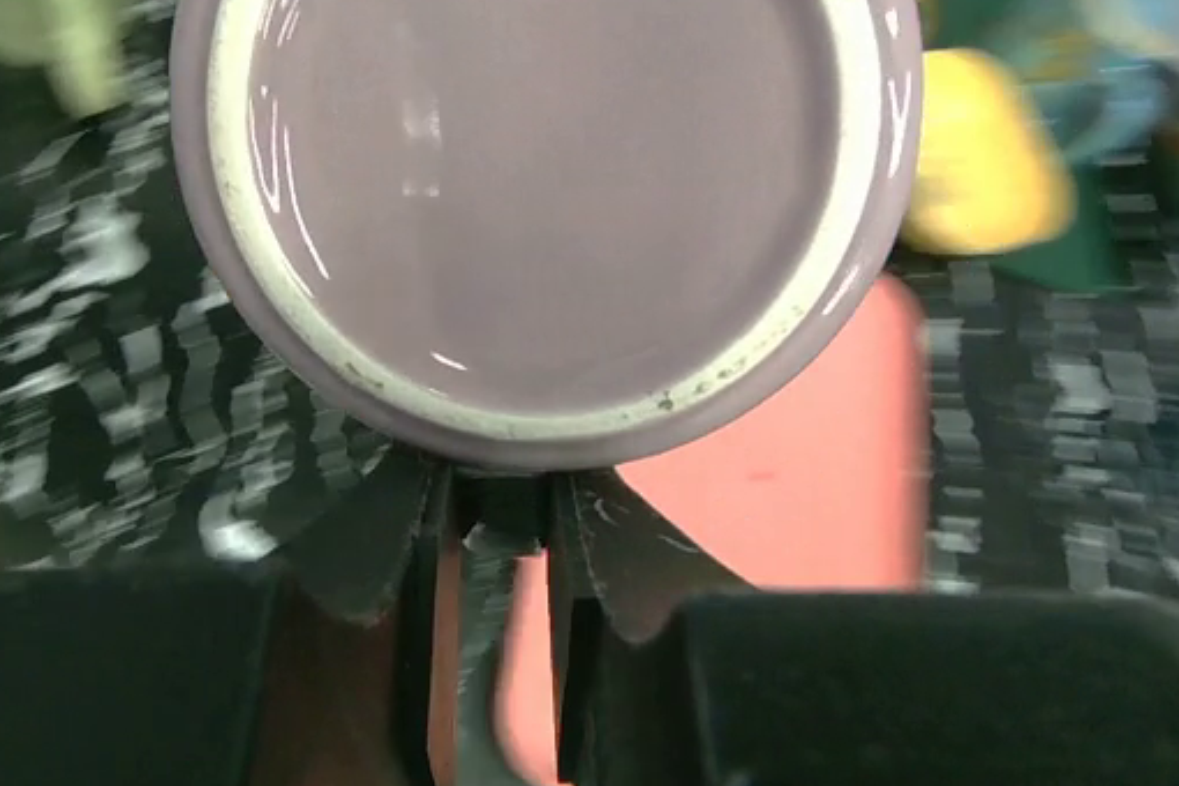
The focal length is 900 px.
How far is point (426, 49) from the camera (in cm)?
9.1
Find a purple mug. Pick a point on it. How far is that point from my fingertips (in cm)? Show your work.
Where the fingertips would meet: at (514, 423), depth ≈ 14.9 cm
Purple mug: at (546, 91), depth ≈ 9.1 cm
Forward = object depth - fingertip depth = 9.1 - 14.9 = -5.8 cm
Right of the fingertips ≈ 0.4 cm
Down from the fingertips ≈ -4.1 cm
Total distance = sqrt(forward^2 + right^2 + down^2) = sqrt((-5.8)^2 + 0.4^2 + (-4.1)^2) = 7.1 cm
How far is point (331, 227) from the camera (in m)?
0.095
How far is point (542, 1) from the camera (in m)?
0.089
